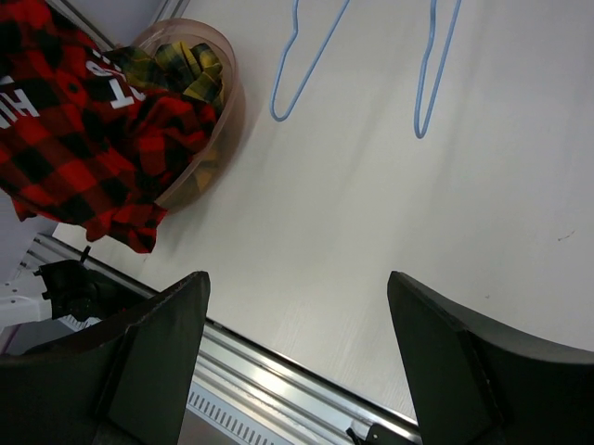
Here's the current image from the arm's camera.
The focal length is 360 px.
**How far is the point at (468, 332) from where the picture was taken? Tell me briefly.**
That's 8.2 centimeters.

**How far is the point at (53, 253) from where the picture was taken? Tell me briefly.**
That's 79.1 centimeters.

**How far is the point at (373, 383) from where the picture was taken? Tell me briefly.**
That's 50.3 centimeters.

